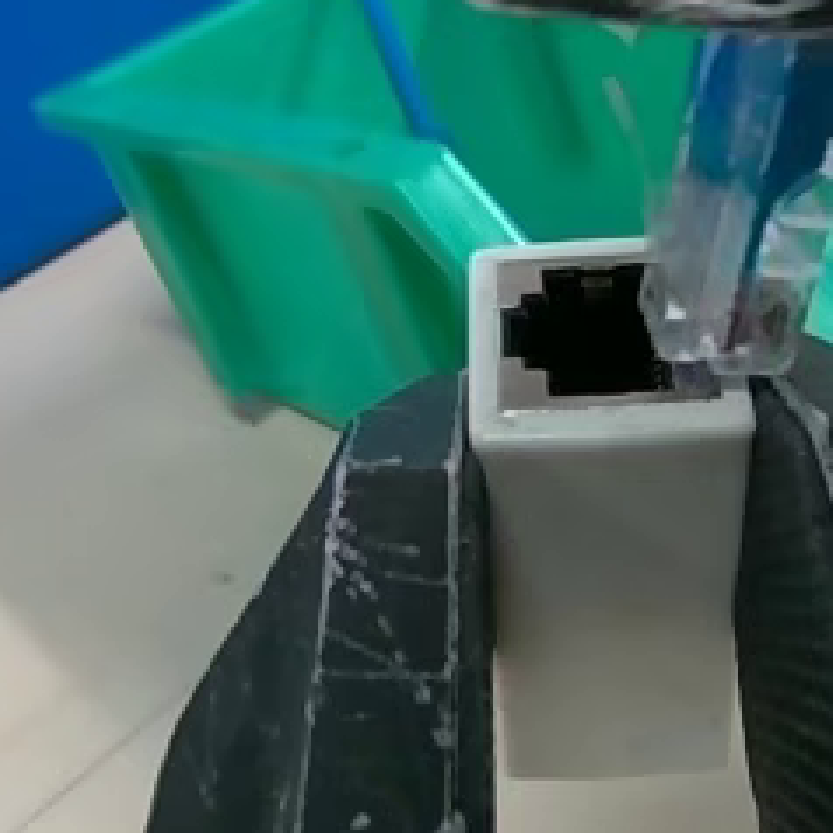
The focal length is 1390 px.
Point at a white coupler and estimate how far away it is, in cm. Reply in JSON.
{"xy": [596, 568], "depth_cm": 8.6}
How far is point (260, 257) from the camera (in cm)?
23.7
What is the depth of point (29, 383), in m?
0.342
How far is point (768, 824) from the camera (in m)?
0.074
